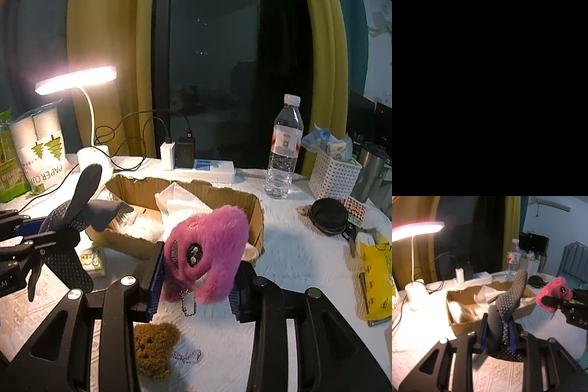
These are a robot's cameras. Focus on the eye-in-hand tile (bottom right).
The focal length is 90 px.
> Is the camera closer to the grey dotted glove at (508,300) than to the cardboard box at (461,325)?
yes
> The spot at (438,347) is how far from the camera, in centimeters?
about 5.9 centimeters
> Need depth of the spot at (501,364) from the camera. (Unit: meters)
about 0.164 meters
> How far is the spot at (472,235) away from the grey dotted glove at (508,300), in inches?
about 34.5 inches
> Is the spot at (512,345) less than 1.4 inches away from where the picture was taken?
no
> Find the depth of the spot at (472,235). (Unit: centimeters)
about 74.6 centimeters
